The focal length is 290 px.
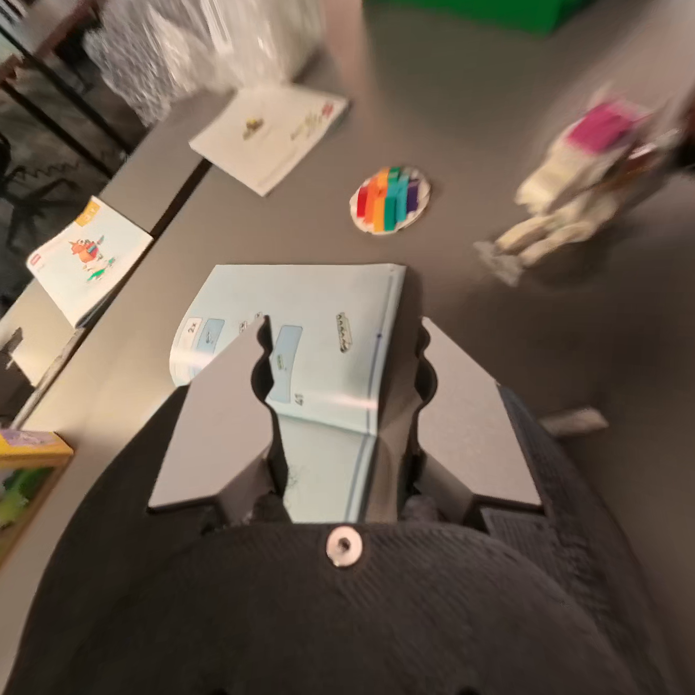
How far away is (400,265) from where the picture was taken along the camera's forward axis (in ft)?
0.712

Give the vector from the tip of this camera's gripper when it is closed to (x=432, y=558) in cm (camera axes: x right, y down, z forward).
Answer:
(1.4, 5.0, -10.3)

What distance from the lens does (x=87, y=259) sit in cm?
35.2

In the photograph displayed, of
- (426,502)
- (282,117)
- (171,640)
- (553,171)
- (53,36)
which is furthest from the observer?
(53,36)

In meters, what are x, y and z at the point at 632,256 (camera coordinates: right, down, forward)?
(0.165, -0.053, 0.169)

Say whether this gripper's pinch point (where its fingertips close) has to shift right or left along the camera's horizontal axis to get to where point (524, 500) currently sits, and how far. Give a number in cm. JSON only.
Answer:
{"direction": "right", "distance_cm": 3.7}

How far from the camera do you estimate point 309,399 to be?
0.188m

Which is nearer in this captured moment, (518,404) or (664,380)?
(518,404)

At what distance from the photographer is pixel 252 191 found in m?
0.301

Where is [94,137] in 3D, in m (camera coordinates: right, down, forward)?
(-2.103, -1.744, 2.425)

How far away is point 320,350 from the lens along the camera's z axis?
7.66 inches

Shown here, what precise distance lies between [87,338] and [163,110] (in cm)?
31.2

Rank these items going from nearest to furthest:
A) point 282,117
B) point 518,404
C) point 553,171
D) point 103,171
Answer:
1. point 518,404
2. point 553,171
3. point 282,117
4. point 103,171

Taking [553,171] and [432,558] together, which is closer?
[432,558]

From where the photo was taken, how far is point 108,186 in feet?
1.319

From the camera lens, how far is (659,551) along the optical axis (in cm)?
12.8

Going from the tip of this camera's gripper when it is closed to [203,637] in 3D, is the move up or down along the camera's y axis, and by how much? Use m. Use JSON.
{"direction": "down", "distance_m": 0.055}

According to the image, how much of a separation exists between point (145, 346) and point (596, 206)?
13.93 inches

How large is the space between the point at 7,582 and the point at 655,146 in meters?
0.522

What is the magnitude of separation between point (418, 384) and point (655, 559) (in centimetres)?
13.3

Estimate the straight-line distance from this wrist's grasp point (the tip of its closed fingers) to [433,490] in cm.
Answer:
9.8

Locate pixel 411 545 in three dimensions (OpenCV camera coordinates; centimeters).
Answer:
(1.1, 3.4, 5.0)

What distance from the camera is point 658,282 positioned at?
0.161m

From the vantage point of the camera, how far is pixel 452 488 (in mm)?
65

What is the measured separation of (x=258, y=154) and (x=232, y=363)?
0.308 meters

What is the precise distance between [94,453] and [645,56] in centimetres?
52.6
